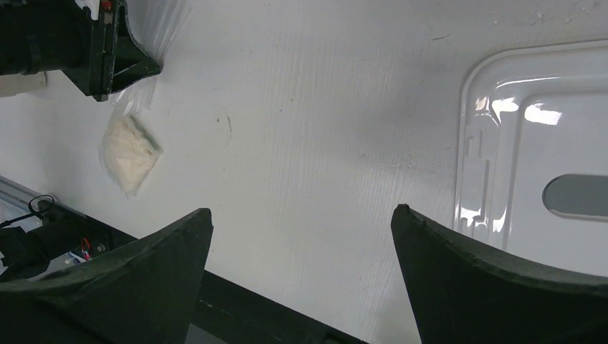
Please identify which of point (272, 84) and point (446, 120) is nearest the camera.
point (446, 120)
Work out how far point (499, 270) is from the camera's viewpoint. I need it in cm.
7.0
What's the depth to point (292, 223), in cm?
36.9
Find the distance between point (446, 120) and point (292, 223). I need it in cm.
20.2
